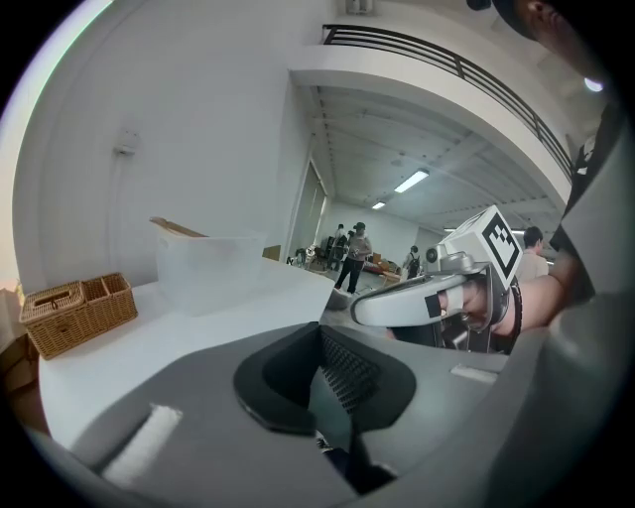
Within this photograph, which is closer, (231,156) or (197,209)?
(197,209)

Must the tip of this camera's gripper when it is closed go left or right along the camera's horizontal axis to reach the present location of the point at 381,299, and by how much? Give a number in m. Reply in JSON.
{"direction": "right", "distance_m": 0.052}

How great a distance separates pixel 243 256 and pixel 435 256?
21.49 inches

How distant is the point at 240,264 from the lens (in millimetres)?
508

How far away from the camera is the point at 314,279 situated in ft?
3.153

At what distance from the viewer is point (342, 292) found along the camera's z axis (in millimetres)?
2964

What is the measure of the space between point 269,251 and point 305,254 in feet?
7.994

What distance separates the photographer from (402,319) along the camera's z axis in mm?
122

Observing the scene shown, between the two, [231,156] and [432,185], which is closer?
[231,156]

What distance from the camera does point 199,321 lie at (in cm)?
36.2

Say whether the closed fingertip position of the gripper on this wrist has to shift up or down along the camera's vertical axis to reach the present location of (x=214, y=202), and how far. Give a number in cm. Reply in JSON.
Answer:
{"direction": "up", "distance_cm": 35.0}

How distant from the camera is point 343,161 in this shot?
3216 millimetres

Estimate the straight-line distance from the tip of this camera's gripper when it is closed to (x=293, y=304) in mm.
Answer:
546

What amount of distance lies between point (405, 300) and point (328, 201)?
18.294 feet

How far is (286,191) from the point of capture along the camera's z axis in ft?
5.984

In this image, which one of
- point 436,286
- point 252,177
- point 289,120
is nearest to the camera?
point 436,286

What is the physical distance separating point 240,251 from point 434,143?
280.5 centimetres

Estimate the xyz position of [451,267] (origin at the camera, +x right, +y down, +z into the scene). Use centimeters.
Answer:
(15.9, 1.8, 14.2)

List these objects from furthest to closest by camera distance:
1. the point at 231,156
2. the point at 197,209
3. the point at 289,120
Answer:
the point at 289,120 > the point at 231,156 > the point at 197,209

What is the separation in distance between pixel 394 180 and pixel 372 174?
57.3cm

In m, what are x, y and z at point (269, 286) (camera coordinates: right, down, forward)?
(-0.242, 0.172, 0.720)

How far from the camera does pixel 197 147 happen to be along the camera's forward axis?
0.533m

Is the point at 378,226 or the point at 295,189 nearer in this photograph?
the point at 295,189

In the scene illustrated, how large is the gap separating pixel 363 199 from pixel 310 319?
5374mm

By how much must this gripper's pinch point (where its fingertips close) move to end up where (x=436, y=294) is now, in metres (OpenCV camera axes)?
(0.101, -0.014, 0.005)

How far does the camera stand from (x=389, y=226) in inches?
211.21

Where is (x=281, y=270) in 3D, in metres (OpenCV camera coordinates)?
(-0.244, 0.124, 0.979)
